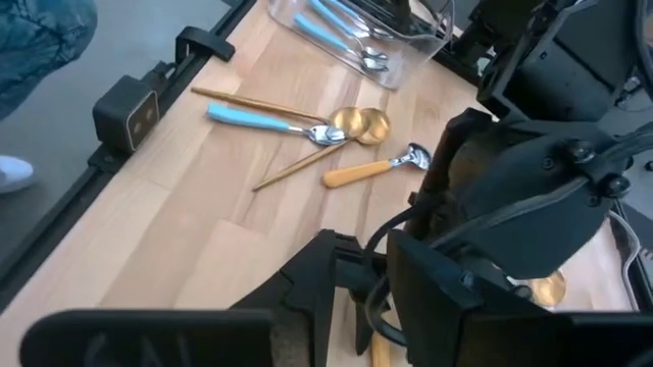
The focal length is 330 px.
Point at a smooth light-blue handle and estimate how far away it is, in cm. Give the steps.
Position in the image: (232, 116)
Edge pixels: (208, 110), (288, 130)
Size in pixels = √((288 − 208)² + (130 − 110)²) = 82 px
Actual size ≈ 8.6 cm
Depth = focal length × actual size ÷ size in pixels = 330 × 8.6 ÷ 82 = 34.6 cm
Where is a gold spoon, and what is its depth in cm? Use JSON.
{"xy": [374, 117], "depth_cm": 41.0}
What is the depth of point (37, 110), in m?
1.076
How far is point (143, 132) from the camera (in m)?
0.283
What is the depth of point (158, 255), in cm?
26.0
